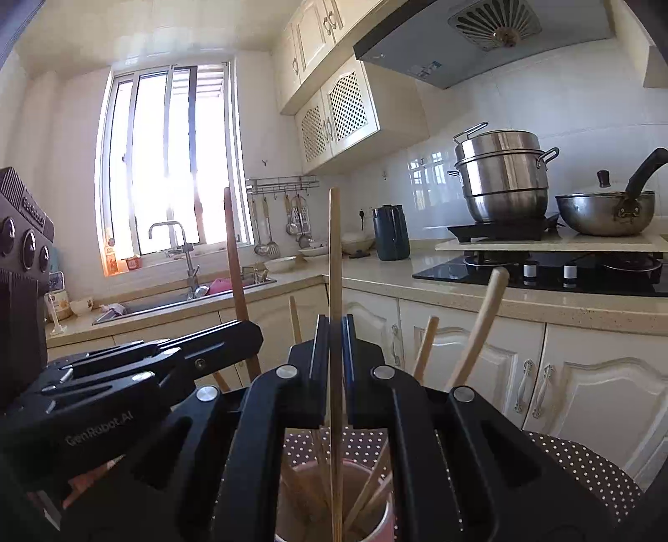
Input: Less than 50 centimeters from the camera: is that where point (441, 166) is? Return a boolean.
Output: false
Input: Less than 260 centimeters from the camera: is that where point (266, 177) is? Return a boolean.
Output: true
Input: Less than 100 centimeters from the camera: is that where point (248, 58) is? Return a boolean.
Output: false
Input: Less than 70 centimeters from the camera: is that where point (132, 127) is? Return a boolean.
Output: false
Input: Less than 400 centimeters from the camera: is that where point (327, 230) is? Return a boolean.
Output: true
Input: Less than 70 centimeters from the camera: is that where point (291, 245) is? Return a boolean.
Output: false
